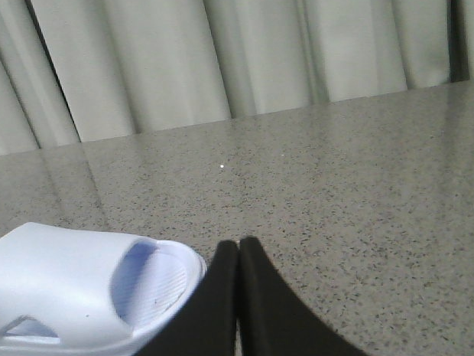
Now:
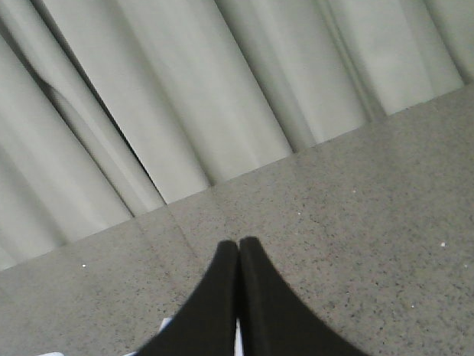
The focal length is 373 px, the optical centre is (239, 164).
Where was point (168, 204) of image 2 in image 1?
[83, 141]
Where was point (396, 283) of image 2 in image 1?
[303, 233]
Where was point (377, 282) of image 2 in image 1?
[284, 230]
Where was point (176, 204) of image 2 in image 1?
[92, 143]
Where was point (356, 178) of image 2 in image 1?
[288, 145]
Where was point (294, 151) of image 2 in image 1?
[233, 117]
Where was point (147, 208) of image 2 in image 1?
[58, 142]
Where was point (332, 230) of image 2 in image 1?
[251, 183]
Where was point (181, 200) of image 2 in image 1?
[99, 141]
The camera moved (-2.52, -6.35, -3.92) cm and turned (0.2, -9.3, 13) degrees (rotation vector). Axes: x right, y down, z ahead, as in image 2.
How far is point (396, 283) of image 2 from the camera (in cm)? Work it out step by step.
Match in image 1: (303, 233)
Lens distortion: small
Corrected for the turn = (303, 233) rotated by (-0.2, 9.3, -13) degrees = (382, 214)
Shift in y = 214 − 283 = -69 px
Pixels from centre = 214 − 164 = 50 px
Depth = (focal length × move down − pixels from centre × move ahead) ÷ shift = (373 × (-6.35) − 50 × (-3.92)) ÷ (-69) = (-2368.55 − (-196)) ÷ (-69) = -2172.55 ÷ (-69) = 31.5 cm
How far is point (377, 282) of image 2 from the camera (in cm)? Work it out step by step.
Match in image 1: (284, 230)
Lens distortion: small
Corrected for the turn = (284, 230) rotated by (-0.2, 9.3, -13) degrees = (361, 215)
Shift in y = 215 − 282 = -67 px
Pixels from centre = 215 − 164 = 51 px
Depth = (focal length × move down − pixels from centre × move ahead) ÷ shift = (373 × (-6.35) − 51 × (-3.92)) ÷ (-67) = (-2368.55 − (-199.92)) ÷ (-67) = -2168.63 ÷ (-67) = 32.4 cm
